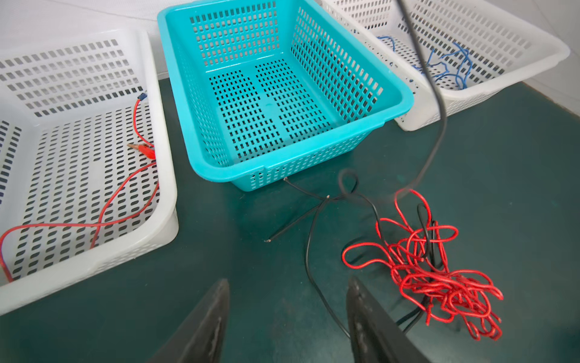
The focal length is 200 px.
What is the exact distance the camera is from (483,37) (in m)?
0.37

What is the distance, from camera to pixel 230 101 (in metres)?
0.38

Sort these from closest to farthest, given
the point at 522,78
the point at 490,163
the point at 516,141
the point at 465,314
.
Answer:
1. the point at 465,314
2. the point at 522,78
3. the point at 490,163
4. the point at 516,141

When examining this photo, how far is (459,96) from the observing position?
9.43 inches

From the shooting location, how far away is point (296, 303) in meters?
0.23

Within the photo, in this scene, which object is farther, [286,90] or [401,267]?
[286,90]

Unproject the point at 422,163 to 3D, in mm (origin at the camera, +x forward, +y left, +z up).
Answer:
(320, -214, 16)

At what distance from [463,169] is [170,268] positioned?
0.43m

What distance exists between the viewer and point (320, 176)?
306 millimetres

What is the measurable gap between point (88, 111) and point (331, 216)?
17.38 inches

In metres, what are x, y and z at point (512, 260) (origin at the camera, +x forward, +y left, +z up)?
(0.248, -0.276, -0.098)

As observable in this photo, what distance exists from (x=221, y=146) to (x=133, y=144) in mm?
153

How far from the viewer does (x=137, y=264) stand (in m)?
0.24

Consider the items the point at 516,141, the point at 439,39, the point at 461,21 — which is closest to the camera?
the point at 516,141

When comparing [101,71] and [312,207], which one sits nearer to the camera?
[312,207]

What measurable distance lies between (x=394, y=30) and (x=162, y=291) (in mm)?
674

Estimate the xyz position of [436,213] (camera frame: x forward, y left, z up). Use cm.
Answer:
(27.8, -20.6, -5.0)

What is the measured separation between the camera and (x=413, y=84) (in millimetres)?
271

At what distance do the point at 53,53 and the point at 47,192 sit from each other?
19.4 centimetres

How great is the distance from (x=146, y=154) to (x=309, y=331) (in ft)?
1.01

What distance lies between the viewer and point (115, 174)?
29.6cm

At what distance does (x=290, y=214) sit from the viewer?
10.88 inches

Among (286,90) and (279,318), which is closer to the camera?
(279,318)
